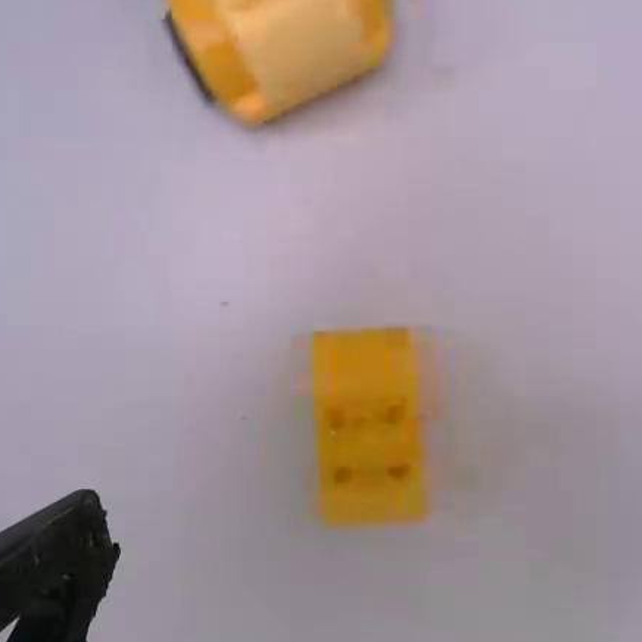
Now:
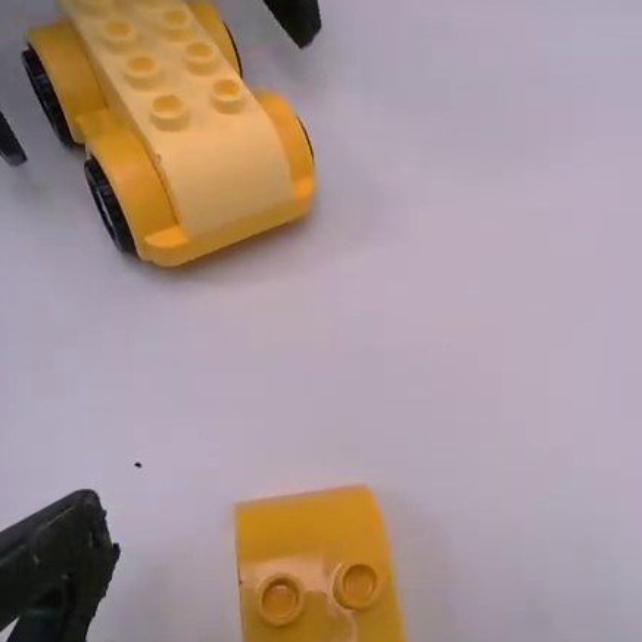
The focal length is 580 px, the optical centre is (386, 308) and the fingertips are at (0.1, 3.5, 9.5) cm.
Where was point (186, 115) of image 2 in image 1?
out of view
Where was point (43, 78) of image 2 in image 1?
out of view
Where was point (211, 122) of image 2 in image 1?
out of view
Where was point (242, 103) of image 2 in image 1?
out of view
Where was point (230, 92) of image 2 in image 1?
out of view
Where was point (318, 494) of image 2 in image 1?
[366, 334]
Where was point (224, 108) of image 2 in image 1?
out of view
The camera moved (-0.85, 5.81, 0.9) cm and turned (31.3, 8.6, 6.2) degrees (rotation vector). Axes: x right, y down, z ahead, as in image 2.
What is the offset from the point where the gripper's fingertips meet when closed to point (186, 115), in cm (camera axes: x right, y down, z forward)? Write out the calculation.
Match in image 1: out of view, so can't triangulate
Estimated depth ~ 14.9 cm
Right of the camera = (x - centre x) * depth / focal length = (186 - 386) * 14.9 / 580 = -5.1 cm
Down from the camera = (y - centre y) * depth / focal length = (115 - 308) * 14.9 / 580 = -5.0 cm
Offset = (right, down, depth) - fingertips = (-5.1, -5.0, 14.9) - (0.1, 3.5, 9.5) = (-5.2, -8.5, 5.4) cm
Would closing now pinch that exact spot? no
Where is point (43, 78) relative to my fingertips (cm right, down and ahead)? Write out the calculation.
Match in image 1: out of view, so can't triangulate
Estimated depth ~ 16.5 cm
Right of the camera ~ -9.9 cm
Down from the camera ~ -6.6 cm
Offset = (right, down, depth) - fingertips = (-9.9, -6.6, 16.5) - (0.1, 3.5, 9.5) = (-10.0, -10.1, 7.0) cm
Would closing now pinch that exact spot? no
